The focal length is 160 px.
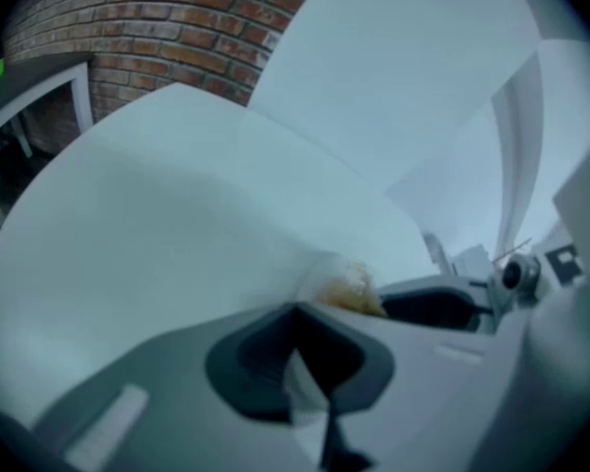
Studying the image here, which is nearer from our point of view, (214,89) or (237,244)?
(237,244)

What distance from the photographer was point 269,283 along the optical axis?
0.414 feet

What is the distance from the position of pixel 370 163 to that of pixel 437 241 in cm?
105.5

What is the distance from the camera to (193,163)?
13.2cm

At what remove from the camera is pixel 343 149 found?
0.31 metres

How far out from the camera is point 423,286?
10.4 centimetres

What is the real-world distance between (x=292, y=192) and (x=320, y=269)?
100 millimetres

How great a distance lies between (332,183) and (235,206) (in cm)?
18.6

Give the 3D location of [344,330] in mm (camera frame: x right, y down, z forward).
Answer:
(23, 44, 66)

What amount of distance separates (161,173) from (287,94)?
0.26 meters

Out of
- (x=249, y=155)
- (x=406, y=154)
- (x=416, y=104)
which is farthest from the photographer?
(x=406, y=154)

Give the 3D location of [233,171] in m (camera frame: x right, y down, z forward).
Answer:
(-0.068, -0.071, 0.156)

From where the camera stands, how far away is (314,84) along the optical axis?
0.21 metres

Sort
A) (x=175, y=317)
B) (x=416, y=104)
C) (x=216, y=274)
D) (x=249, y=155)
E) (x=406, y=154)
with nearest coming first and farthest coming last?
(x=175, y=317)
(x=216, y=274)
(x=249, y=155)
(x=416, y=104)
(x=406, y=154)

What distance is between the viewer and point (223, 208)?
132mm

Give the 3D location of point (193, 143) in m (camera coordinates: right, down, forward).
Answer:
(-0.114, -0.103, 0.141)

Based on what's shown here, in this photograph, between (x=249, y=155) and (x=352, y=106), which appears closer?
(x=249, y=155)

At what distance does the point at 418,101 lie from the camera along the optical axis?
0.663 ft

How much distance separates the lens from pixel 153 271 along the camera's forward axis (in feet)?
0.27

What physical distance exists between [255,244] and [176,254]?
2.48 inches

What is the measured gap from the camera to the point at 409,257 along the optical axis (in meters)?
0.32

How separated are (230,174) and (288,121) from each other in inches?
8.08

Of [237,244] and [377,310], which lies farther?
[237,244]
